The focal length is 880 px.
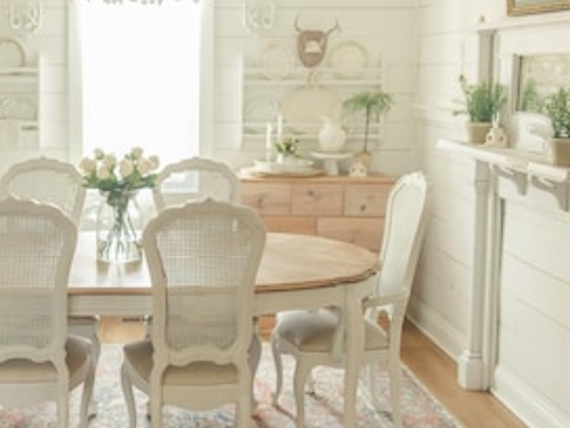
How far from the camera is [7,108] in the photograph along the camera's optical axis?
16.9 feet

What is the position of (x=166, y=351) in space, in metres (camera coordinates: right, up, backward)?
(-0.40, -0.46, -2.98)

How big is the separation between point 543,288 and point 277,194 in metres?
1.66

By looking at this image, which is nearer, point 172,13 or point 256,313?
point 256,313

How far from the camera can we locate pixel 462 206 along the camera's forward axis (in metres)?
4.72

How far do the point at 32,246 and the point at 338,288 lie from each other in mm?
1100

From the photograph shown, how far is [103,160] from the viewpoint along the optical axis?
11.1ft

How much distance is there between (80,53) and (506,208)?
8.50ft

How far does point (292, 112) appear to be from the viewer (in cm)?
539

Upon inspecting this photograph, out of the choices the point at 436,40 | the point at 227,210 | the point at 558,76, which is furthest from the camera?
the point at 436,40

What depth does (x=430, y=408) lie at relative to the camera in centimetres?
404

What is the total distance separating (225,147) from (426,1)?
1443 millimetres

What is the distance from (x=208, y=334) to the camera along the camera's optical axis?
301cm

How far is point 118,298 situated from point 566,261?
5.64 ft

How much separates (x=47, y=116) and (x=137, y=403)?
2091 mm

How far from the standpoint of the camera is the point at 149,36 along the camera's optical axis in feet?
17.3

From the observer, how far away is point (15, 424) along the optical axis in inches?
140

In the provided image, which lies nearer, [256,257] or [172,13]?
[256,257]

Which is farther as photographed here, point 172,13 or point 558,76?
point 172,13

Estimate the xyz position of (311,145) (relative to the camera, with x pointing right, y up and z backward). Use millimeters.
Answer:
(149, 415, -5429)

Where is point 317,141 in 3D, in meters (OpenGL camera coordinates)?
(0.19, 0.44, -5.42)

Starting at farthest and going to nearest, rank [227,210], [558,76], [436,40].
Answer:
[436,40] > [558,76] > [227,210]

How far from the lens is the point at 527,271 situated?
3938 mm
